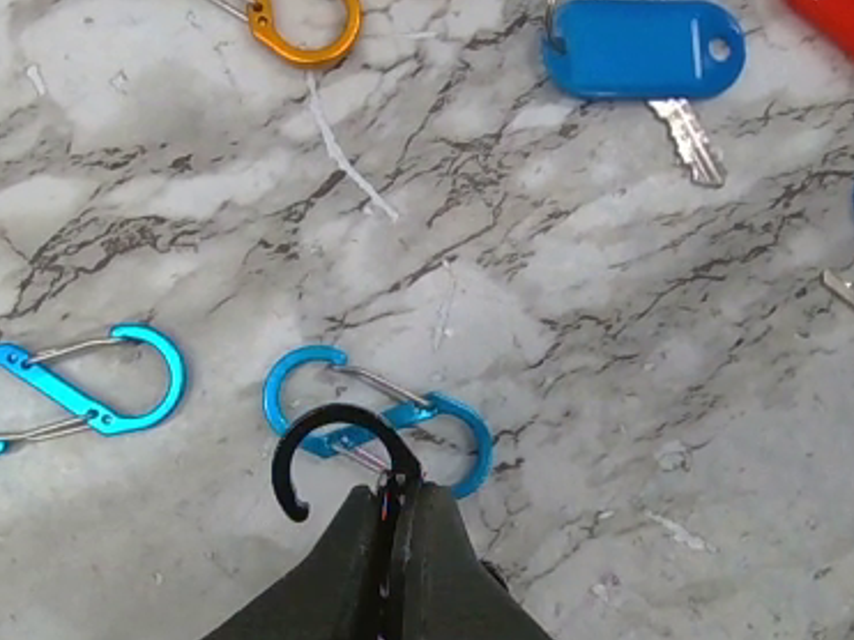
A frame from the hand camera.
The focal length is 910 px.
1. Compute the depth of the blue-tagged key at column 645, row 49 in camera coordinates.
20.1 centimetres
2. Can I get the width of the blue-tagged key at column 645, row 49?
2.2 centimetres
